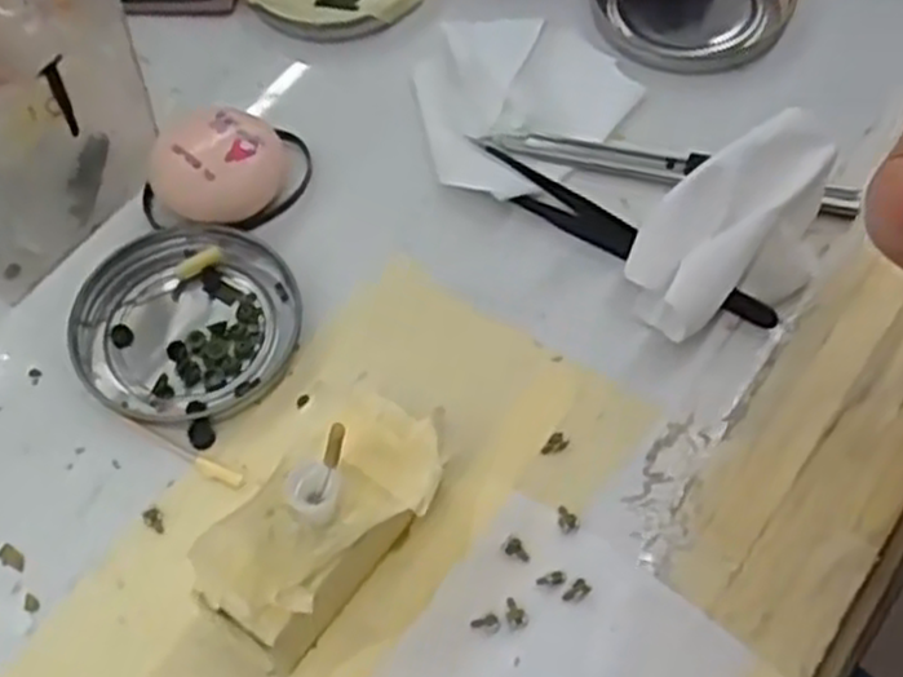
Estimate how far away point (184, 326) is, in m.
0.34
